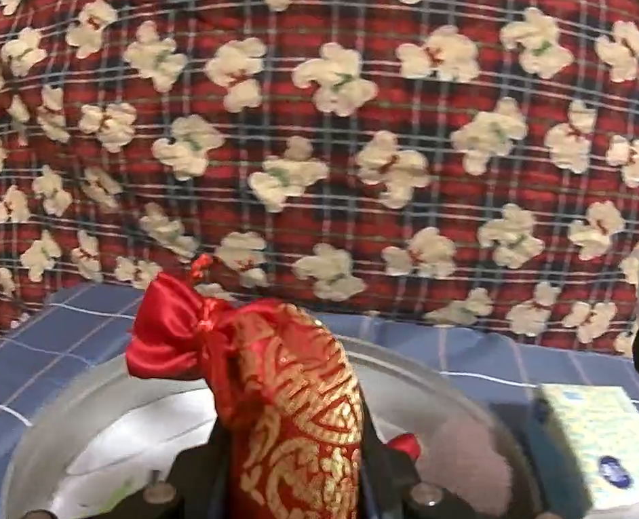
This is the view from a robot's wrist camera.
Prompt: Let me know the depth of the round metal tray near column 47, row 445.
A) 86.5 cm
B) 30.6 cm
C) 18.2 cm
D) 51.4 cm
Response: C

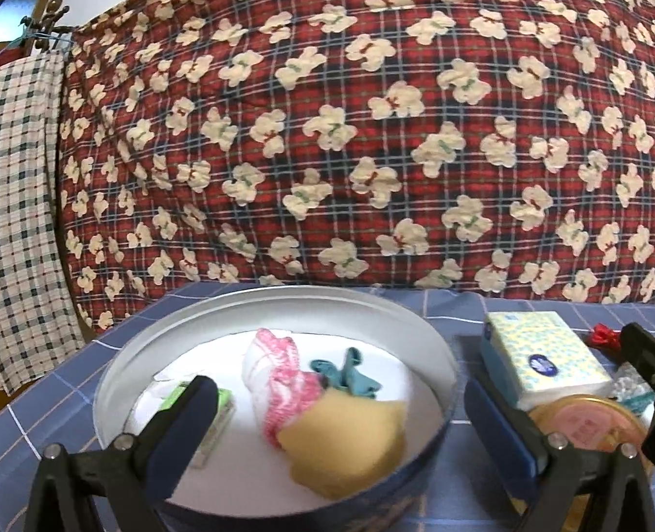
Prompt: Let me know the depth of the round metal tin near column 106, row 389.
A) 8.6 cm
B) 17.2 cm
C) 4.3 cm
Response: B

